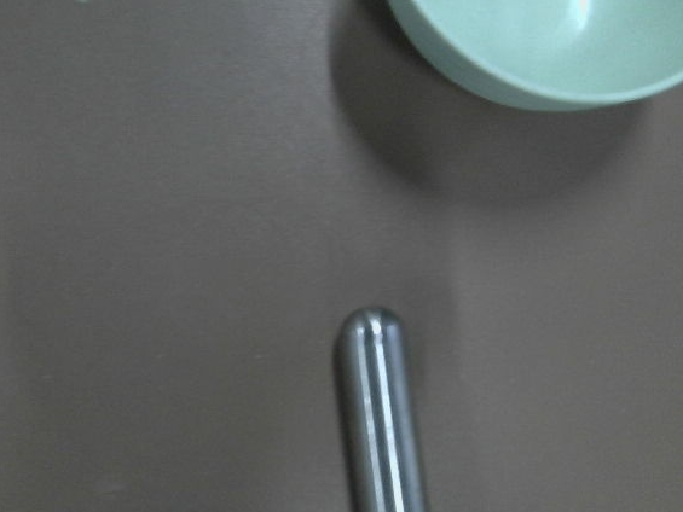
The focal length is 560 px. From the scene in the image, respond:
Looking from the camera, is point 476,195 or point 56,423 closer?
point 56,423

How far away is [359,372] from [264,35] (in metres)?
0.133

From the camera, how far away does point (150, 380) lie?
20.3cm

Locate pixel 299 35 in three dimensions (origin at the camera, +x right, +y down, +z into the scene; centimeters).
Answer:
(-1.6, -8.6, 21.9)

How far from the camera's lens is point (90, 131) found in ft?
0.674

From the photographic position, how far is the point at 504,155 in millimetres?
228

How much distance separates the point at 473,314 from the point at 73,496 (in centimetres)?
16.4

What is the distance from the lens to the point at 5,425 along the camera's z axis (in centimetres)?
19.5

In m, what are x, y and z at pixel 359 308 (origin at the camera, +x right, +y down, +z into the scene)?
(0.007, 0.020, 0.215)

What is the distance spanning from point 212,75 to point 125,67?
0.032m

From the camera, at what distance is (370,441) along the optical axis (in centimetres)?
19.5

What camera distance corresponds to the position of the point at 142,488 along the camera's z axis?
0.657ft

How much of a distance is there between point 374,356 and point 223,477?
73 millimetres

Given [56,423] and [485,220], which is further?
[485,220]

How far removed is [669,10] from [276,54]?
144 millimetres

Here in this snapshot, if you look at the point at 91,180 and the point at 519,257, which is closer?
the point at 91,180

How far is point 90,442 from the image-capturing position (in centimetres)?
19.9

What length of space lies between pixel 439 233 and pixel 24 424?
169 millimetres

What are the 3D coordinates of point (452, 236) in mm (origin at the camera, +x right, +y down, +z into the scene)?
(44, -8, 222)

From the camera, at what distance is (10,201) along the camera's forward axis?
7.88 inches

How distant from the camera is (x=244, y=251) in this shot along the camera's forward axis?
21.1cm
